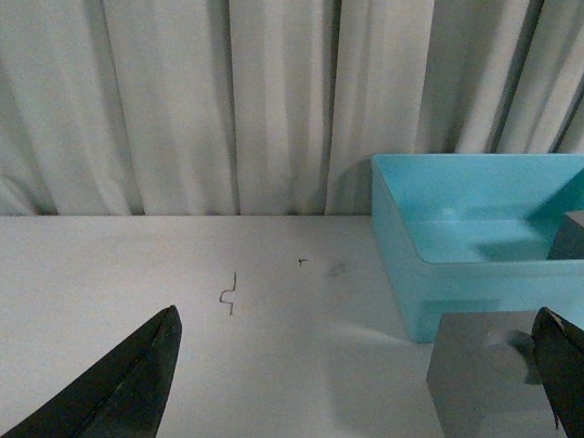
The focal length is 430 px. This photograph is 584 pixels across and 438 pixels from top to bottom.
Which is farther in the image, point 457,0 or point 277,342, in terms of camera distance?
point 457,0

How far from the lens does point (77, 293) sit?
0.483 metres

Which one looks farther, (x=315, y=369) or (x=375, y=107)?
(x=375, y=107)

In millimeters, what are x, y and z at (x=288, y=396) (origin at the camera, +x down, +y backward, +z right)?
(151, -367, -3)

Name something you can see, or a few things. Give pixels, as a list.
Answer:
- blue box [482,290]

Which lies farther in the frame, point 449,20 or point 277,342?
point 449,20

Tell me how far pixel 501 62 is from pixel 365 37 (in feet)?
0.557

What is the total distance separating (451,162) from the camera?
1.819 ft

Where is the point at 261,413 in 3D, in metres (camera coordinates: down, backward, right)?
(0.159, -0.353, -0.025)

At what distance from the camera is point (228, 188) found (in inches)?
23.49

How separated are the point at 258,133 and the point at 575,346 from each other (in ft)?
1.592

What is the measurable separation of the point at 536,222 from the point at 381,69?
32.2cm

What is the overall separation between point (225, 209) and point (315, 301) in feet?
0.717

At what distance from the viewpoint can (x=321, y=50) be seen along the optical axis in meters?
0.489

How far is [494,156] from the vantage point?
55.2cm

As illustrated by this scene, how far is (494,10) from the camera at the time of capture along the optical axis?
0.469 meters

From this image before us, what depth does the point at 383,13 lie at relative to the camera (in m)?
0.454

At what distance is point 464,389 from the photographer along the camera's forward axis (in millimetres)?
291
